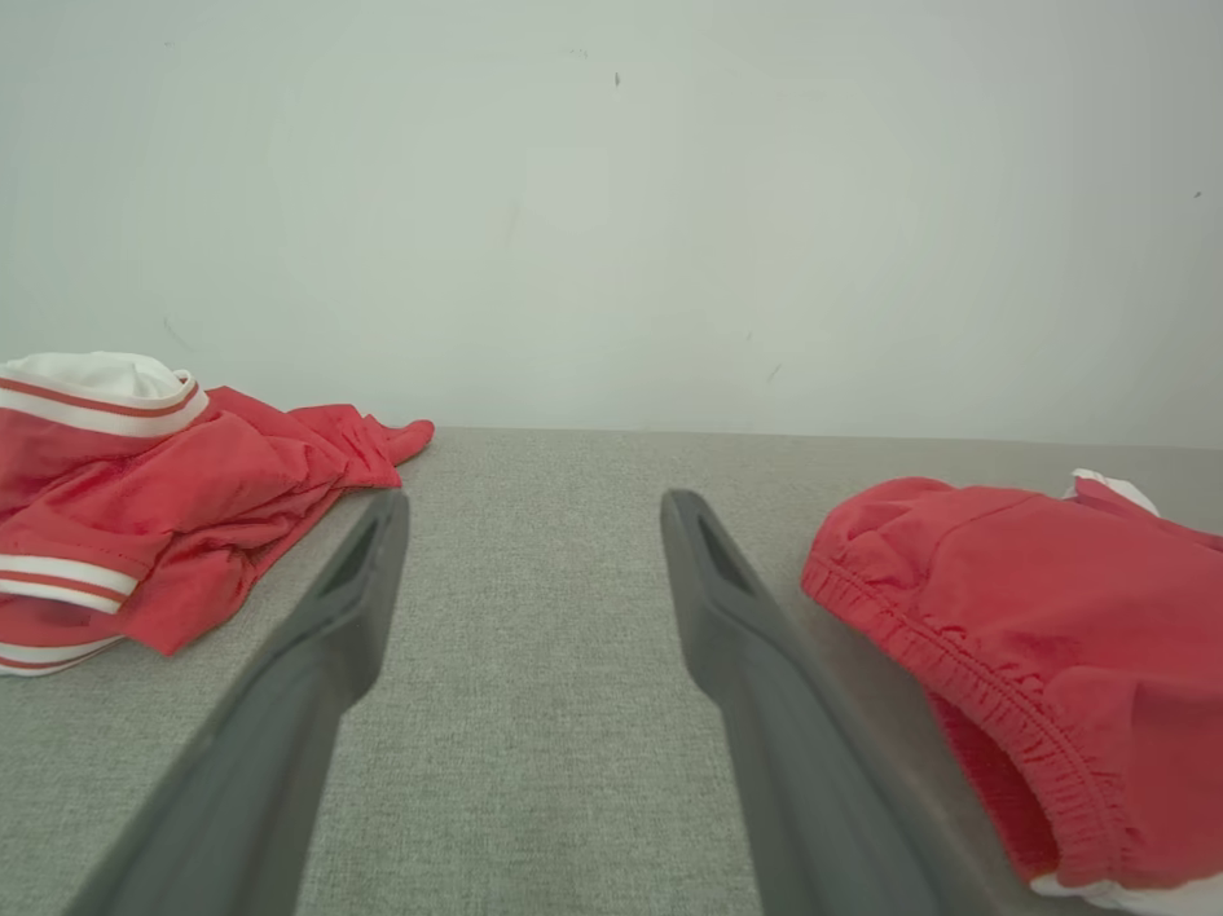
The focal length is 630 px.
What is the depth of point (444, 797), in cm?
20.8
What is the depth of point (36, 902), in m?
0.176
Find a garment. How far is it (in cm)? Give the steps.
Pixel: (155, 487)
Endpoints: (35, 356), (233, 611)
Size in pixels = √((233 − 35)² + (611 − 356)²) = 323 px
Physical size ≈ 12.7 cm
Depth = focal length × physical size ÷ size in pixels = 630 × 12.7 ÷ 323 = 24.8 cm
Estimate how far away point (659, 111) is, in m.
0.525
